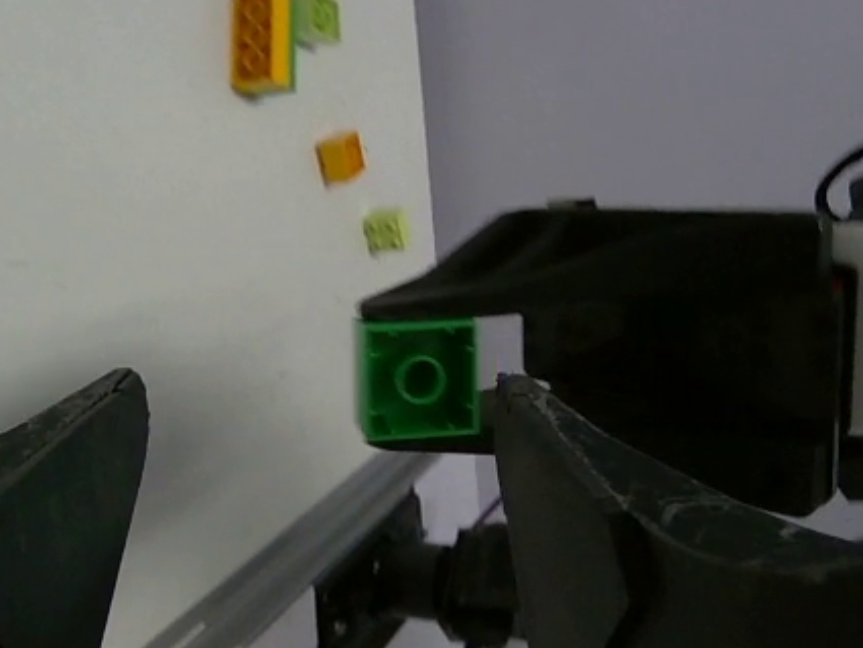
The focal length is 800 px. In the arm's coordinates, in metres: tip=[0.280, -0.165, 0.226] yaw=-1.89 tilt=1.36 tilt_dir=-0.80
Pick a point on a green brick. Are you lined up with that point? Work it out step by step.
Green brick: at (417, 368)
Going straight down, the gripper lands: left of the image
Gap right in the image ≈ 0.073 m
Gap up in the image ≈ 0.011 m
Image right, in the arm's axes = (cos(yaw), sin(yaw)) = (cos(-1.89), sin(-1.89)) = (-0.314, -0.949)
Image up, in the arm's axes = (-sin(yaw), cos(yaw)) = (0.949, -0.314)
Move = gap right · image right + gap up · image up = 0.073 · (-0.314, -0.949) + 0.011 · (0.949, -0.314) = (-0.012, -0.073) m
Target = tip + move = (0.280, -0.165) + (-0.012, -0.073) = (0.268, -0.238) m
Length of the move = √((-0.012)² + (-0.073)²) = 0.074 m
Lined up (within 0.02 m)? 0.074 ≥ 0.02, so no
